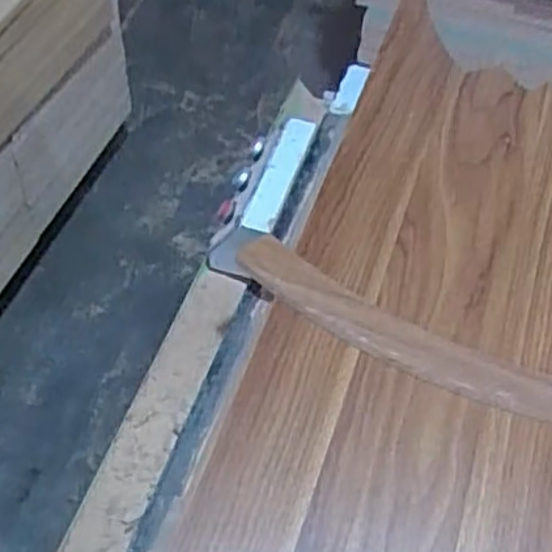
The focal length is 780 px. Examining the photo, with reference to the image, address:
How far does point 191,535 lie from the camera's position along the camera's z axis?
0.60 metres

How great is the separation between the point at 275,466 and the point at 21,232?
120.2cm

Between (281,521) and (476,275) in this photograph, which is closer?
(281,521)

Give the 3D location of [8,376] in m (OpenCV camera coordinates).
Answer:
(-0.586, 0.220, 1.707)

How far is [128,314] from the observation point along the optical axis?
184.4 cm

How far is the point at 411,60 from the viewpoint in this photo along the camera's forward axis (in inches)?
38.64

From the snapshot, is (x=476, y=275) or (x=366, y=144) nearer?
(x=476, y=275)

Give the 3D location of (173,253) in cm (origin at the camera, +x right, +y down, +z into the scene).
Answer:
(-25.3, -5.4, 194.5)

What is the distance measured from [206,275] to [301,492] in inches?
14.33

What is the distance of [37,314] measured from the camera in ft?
5.99

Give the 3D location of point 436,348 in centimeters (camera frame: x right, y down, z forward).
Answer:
(14.6, 6.6, 70.2)

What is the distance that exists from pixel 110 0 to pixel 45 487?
1025 millimetres

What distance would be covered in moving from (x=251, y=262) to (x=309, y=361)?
0.376ft

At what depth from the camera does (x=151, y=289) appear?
74.43 inches

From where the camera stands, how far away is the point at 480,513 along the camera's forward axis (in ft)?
2.02

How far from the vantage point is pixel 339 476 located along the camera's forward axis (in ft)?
2.07

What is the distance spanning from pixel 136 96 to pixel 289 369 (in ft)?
5.21

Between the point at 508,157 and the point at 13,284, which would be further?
the point at 13,284

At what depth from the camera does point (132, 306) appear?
186.2 centimetres

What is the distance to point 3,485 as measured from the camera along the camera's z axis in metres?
1.53

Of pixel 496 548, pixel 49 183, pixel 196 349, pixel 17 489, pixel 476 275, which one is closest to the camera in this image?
pixel 496 548

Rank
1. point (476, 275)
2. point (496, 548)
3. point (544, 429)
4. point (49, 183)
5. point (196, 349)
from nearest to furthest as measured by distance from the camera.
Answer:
point (496, 548) < point (544, 429) < point (476, 275) < point (196, 349) < point (49, 183)

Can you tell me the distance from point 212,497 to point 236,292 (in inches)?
13.11
